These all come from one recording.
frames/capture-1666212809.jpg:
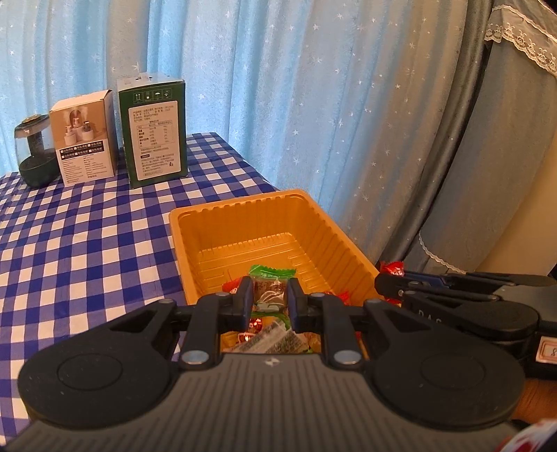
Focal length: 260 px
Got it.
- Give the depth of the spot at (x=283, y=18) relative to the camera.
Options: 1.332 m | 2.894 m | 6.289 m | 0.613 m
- 0.613 m
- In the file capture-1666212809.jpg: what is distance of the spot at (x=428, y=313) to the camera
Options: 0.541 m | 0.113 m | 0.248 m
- 0.113 m
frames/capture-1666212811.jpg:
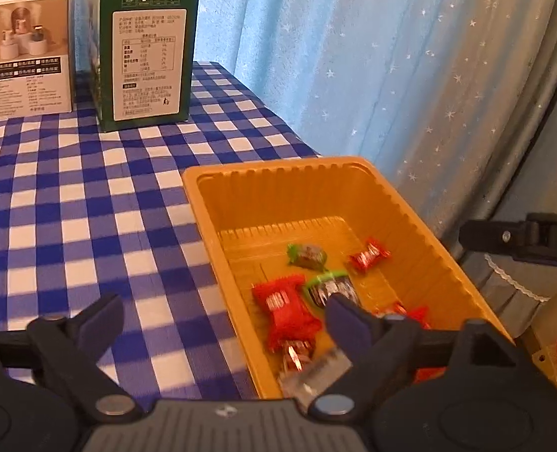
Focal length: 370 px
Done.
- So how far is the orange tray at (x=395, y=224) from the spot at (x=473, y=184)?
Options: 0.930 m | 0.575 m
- 0.930 m
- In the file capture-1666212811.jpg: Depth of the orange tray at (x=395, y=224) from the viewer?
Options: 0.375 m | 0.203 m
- 0.375 m
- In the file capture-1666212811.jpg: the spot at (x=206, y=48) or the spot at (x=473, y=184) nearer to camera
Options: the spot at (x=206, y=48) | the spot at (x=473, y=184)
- the spot at (x=206, y=48)
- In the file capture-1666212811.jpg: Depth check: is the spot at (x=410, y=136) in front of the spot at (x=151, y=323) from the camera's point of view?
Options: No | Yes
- No
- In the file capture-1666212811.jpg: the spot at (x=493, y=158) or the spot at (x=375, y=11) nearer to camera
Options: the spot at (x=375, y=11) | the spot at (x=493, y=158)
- the spot at (x=375, y=11)
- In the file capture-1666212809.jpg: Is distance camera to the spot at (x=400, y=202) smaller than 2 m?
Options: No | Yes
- Yes
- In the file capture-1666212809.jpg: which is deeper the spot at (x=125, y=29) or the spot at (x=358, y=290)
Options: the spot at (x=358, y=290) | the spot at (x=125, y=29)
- the spot at (x=125, y=29)
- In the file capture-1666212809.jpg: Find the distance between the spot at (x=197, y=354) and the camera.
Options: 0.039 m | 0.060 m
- 0.060 m
